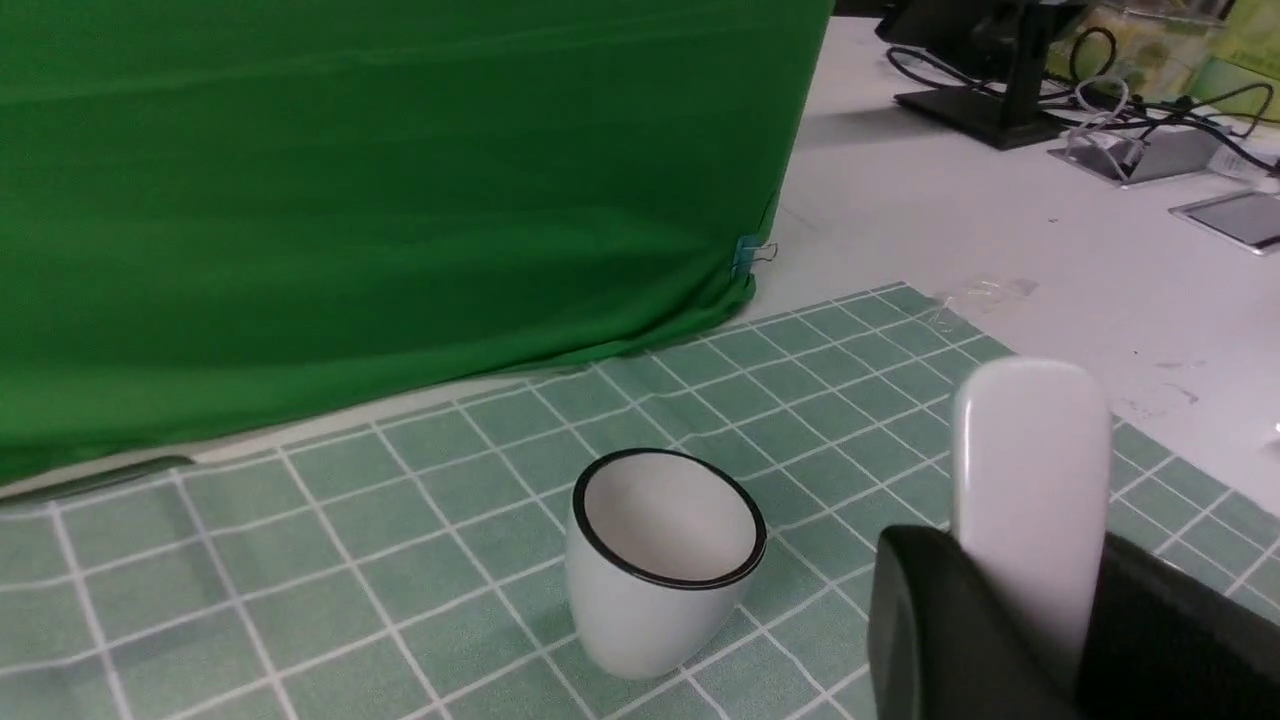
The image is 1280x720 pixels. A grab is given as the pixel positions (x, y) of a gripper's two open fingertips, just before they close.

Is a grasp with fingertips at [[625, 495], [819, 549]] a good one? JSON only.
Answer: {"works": false, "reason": "finger_hits_object"}

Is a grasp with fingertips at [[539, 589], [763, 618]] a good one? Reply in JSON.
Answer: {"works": true}

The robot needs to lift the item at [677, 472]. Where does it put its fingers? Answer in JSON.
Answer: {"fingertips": [[544, 545], [749, 619]]}

